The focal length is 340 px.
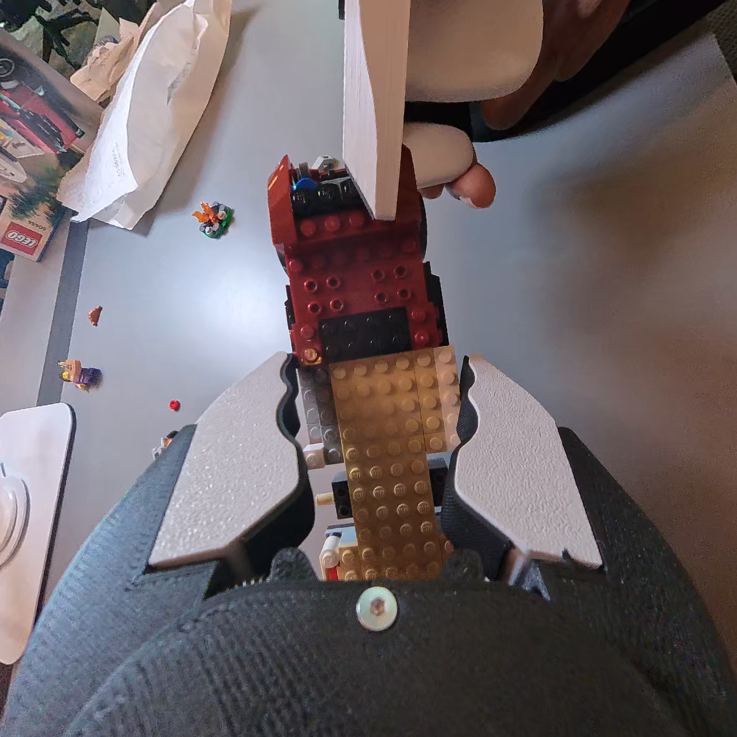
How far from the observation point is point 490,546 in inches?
2.54

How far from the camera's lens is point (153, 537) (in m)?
0.063

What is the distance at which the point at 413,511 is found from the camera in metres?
0.125

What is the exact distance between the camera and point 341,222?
0.115m

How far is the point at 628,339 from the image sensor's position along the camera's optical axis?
153 mm

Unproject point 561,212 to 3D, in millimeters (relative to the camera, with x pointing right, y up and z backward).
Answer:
(105, 84, -180)

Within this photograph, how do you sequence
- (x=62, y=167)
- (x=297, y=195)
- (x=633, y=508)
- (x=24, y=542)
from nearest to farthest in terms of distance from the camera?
(x=633, y=508), (x=297, y=195), (x=24, y=542), (x=62, y=167)

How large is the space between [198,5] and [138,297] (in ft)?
0.971

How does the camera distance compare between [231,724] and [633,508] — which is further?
[633,508]

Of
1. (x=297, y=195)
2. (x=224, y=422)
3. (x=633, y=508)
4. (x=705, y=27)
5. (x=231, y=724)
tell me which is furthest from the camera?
(x=705, y=27)

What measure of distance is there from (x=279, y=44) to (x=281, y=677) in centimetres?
46.6

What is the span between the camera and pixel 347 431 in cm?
12.4

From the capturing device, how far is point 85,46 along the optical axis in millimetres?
2944

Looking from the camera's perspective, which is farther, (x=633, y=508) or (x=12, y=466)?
(x=12, y=466)

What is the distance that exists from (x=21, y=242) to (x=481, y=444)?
2.042ft

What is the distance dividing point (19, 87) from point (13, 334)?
28.5cm

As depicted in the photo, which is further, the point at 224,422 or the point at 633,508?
the point at 224,422

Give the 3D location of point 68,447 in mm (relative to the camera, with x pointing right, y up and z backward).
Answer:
(-286, -76, -331)

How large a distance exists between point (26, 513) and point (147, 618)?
1.370ft

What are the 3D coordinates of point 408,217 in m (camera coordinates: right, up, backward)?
(0.014, 0.049, -0.111)

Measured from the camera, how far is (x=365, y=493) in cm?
12.6

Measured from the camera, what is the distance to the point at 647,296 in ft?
0.503

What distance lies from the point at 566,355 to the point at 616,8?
0.441 ft
